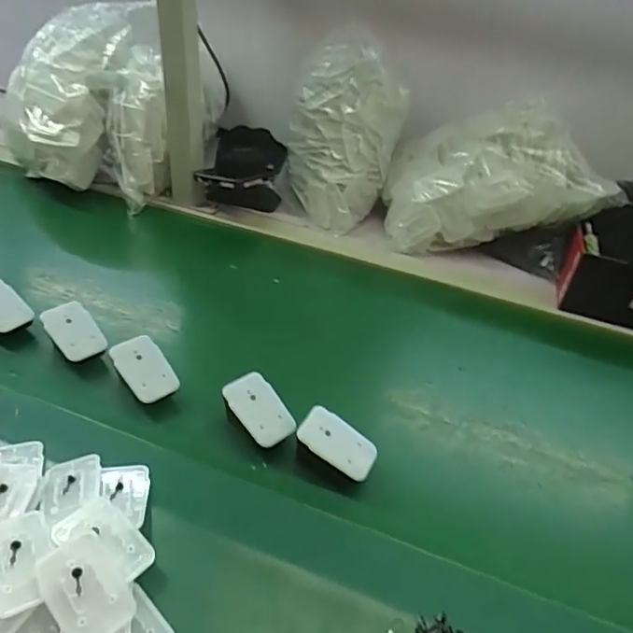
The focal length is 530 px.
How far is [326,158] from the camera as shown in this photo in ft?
2.390

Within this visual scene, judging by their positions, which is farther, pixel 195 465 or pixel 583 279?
pixel 583 279

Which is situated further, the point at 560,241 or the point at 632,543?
the point at 560,241

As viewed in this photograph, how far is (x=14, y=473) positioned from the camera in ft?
1.352

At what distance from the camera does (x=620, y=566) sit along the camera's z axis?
2.032 feet

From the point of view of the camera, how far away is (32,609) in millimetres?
342

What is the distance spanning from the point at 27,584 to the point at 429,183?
613 millimetres

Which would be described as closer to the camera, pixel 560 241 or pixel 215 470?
pixel 215 470

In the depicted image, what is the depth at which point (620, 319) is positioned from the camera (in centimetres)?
64.7

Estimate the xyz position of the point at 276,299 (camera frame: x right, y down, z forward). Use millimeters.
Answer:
(-54, -24, 722)

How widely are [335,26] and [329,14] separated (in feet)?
0.142

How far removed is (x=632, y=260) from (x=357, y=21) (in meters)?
0.513

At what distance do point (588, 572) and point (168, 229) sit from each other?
28.21 inches

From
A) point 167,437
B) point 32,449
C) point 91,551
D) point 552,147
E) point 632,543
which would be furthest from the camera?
point 552,147

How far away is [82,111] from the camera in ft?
2.217

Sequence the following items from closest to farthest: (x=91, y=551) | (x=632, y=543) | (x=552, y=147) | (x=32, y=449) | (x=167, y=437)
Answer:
(x=91, y=551)
(x=32, y=449)
(x=167, y=437)
(x=632, y=543)
(x=552, y=147)

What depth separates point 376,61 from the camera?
610 mm

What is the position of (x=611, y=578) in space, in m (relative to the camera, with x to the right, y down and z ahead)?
(0.347, 0.308, 0.621)

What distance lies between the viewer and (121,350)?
1.662 ft

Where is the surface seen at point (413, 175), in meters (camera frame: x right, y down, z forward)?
(0.135, -0.197, 0.736)

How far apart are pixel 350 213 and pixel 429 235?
12.2 cm

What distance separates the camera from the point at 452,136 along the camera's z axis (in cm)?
74.5

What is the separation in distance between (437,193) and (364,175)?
4.15 inches
